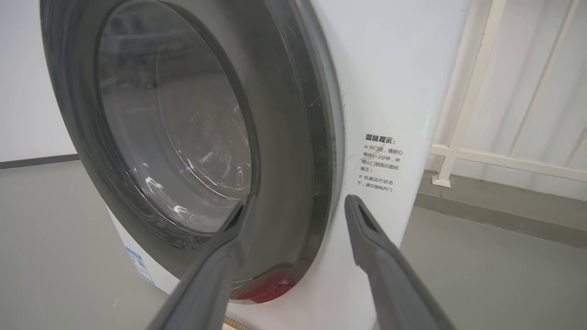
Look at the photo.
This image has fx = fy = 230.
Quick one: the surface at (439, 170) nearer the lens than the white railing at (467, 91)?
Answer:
no
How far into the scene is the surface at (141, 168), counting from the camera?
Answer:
38.8 centimeters
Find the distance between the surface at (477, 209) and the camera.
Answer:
88.0 centimeters
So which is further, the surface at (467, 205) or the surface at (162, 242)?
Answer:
the surface at (467, 205)
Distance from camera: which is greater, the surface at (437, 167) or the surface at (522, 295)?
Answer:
the surface at (437, 167)
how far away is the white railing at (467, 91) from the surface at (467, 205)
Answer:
44.5 centimeters
